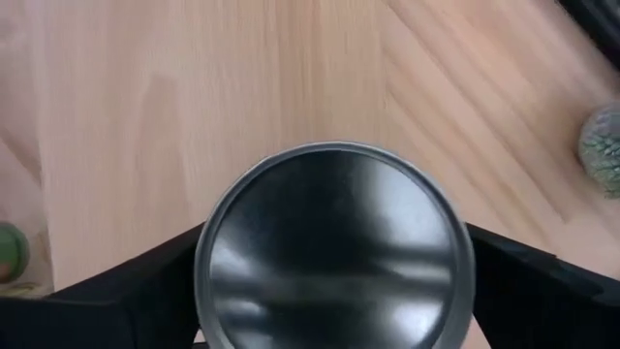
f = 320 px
Give me the range from the camera to the silvery cylindrical metal can at (333, 246). Answer in inches.
=> 3.0 in
